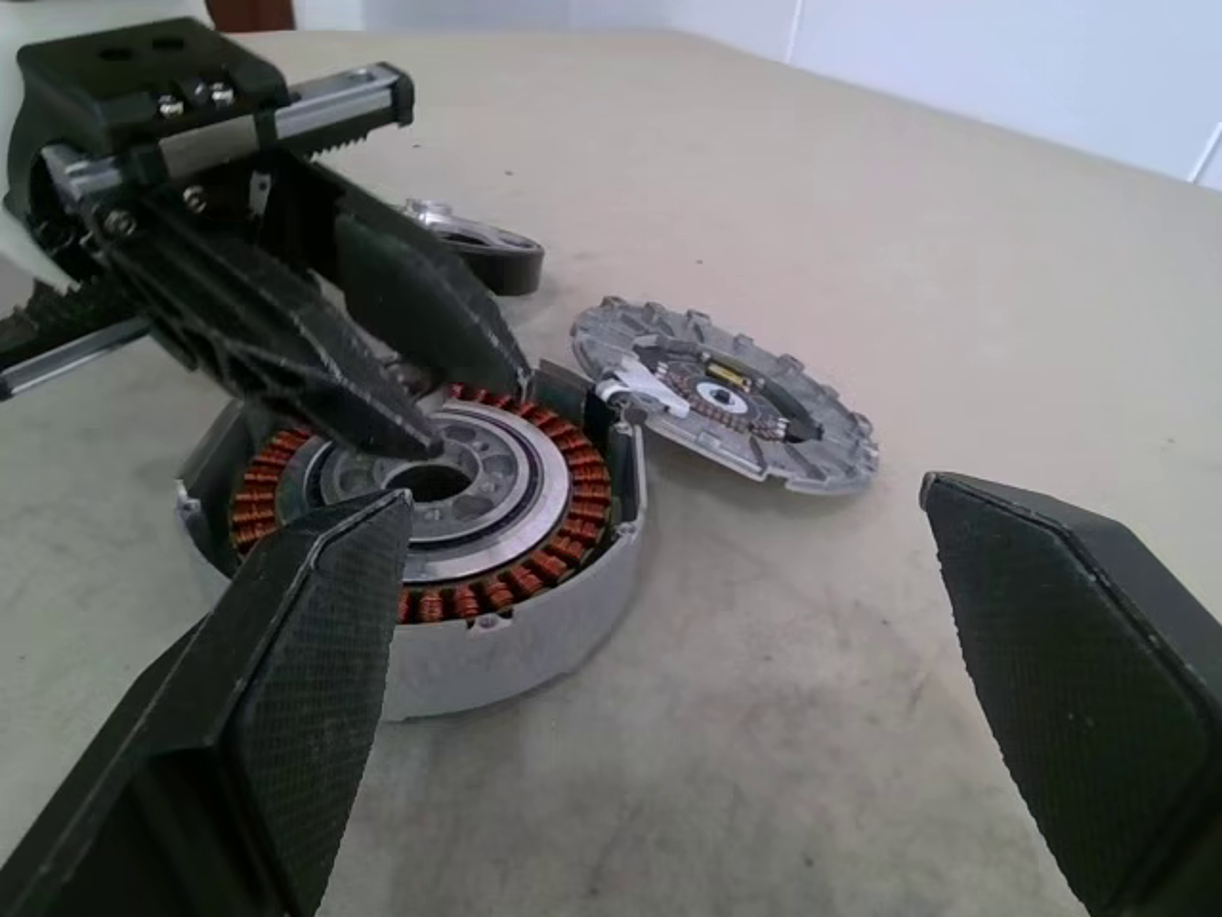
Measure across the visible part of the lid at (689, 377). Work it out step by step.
Actual size ≈ 7.4 cm
Opposite edges: (575, 322), (875, 468)
Size in the image = √((875 - 575)² + (468 - 322)²) = 334 px
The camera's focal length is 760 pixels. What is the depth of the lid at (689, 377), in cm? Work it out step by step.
Depth = focal length · actual size / size in the image = 760 · 7.4 / 334 = 16.8 cm
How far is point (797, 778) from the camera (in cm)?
11.3
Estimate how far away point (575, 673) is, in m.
0.127
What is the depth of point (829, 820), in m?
0.108
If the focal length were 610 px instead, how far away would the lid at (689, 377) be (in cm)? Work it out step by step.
Depth = focal length · actual size / size in the image = 610 · 7.4 / 334 = 13.5 cm
